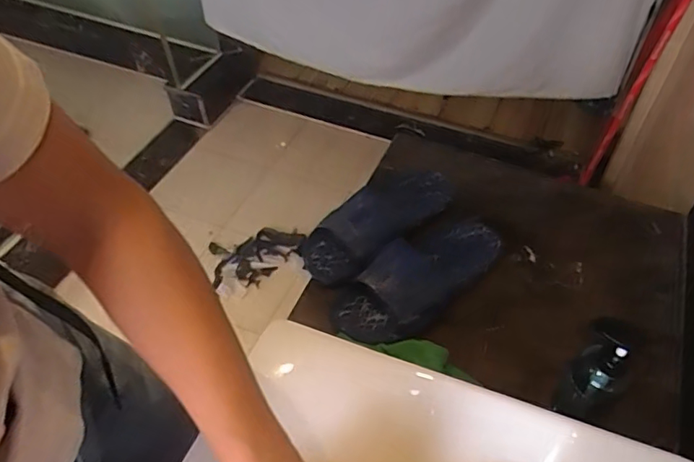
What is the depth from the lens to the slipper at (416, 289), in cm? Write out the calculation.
Opposite edges: (351, 340), (476, 221)
True size across the view ≈ 22.8 cm
Size in the image = √((476 − 351)² + (340 − 221)²) = 173 px
Focal length ≈ 530 px
Depth = focal length × true size / size in the image = 530 × 22.8 / 173 = 69.8 cm
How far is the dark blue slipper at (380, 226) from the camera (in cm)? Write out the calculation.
Opposite edges: (309, 276), (441, 176)
True size across the view ≈ 24.2 cm
Size in the image = √((441 − 309)² + (276 − 176)²) = 166 px
Depth = focal length × true size / size in the image = 530 × 24.2 / 166 = 77.3 cm
